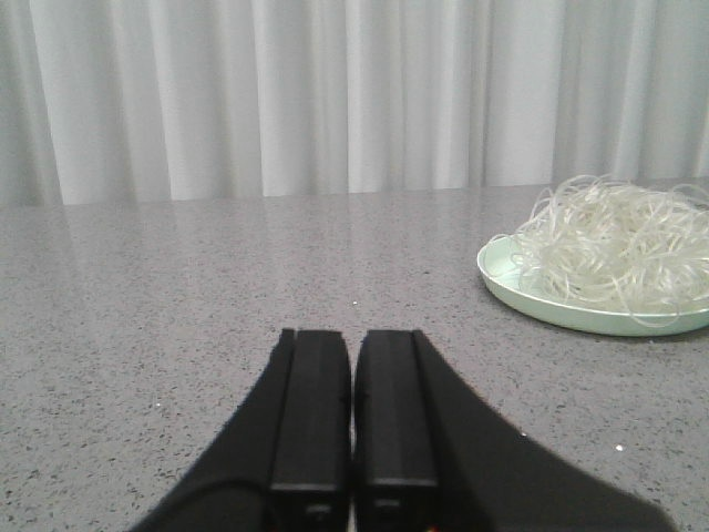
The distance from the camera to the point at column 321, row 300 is 17 inches.
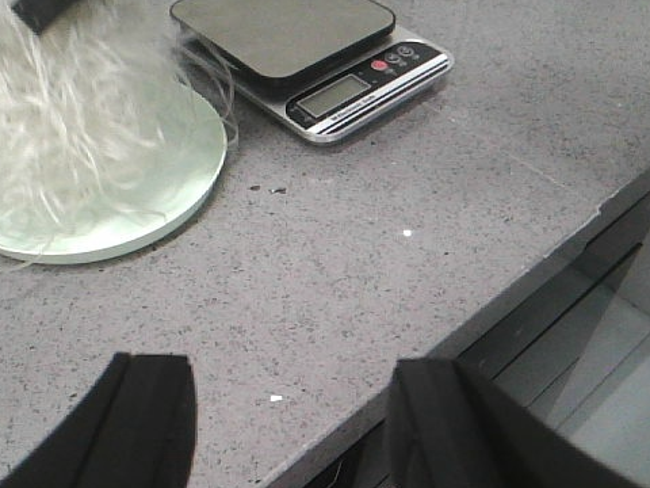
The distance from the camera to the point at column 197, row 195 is 16 inches.
